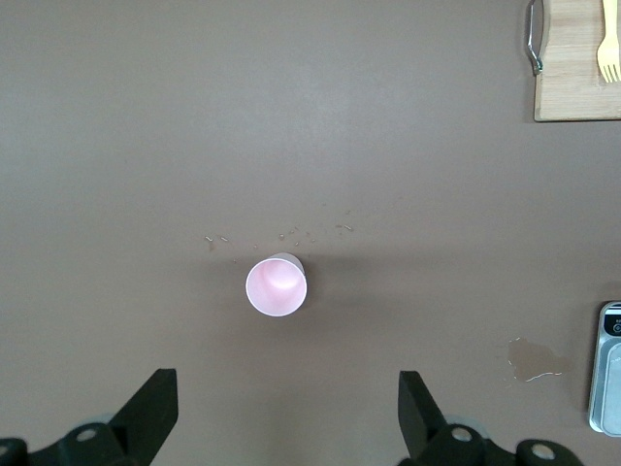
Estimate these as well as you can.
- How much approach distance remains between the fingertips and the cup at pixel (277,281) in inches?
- 14.6 inches
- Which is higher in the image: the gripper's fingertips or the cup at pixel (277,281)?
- the cup at pixel (277,281)
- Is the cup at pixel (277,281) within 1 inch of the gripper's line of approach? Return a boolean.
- false
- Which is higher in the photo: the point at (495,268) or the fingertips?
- the point at (495,268)
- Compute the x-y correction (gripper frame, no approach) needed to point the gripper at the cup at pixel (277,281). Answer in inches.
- left by 1.7 inches, down by 1.3 inches
